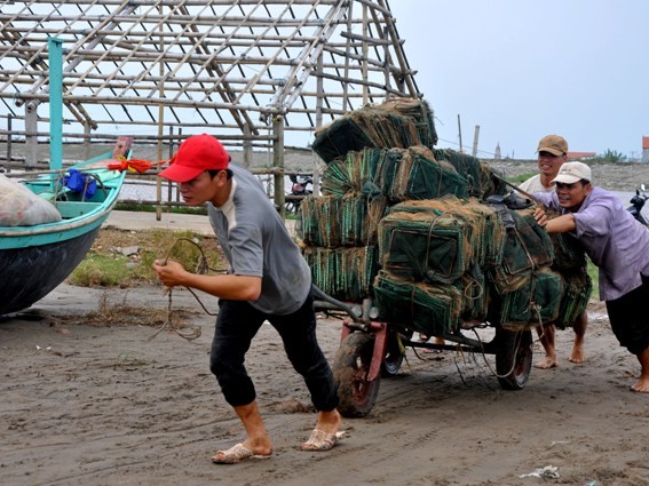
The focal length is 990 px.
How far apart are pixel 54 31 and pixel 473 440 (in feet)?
49.9

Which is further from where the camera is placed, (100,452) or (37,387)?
(37,387)

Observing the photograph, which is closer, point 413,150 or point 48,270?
point 413,150

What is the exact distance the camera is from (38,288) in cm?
938

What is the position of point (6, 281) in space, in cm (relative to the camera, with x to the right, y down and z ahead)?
(-280, 34, 878)

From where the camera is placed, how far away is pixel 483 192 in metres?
7.88

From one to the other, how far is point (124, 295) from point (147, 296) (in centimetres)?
28

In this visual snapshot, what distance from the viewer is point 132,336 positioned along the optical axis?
9206mm

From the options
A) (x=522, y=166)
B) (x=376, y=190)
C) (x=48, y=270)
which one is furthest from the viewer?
(x=522, y=166)

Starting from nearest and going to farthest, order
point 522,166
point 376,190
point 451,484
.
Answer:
point 451,484 < point 376,190 < point 522,166

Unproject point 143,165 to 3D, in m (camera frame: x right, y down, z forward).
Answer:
(-1.85, -0.80, 10.21)

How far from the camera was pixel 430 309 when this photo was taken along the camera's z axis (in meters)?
6.27

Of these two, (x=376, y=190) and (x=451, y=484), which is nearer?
(x=451, y=484)

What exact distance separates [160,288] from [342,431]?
6.73 metres

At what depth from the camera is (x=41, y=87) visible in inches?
696

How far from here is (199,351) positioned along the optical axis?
870cm

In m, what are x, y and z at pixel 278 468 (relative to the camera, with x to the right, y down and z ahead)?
(-0.24, 1.19, 5.24)

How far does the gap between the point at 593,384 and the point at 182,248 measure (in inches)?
242

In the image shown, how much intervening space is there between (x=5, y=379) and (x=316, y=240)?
8.19 ft

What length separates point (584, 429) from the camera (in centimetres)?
644

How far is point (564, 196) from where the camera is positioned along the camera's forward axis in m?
7.51

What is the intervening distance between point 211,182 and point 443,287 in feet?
6.70

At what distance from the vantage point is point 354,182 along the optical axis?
7.03 metres
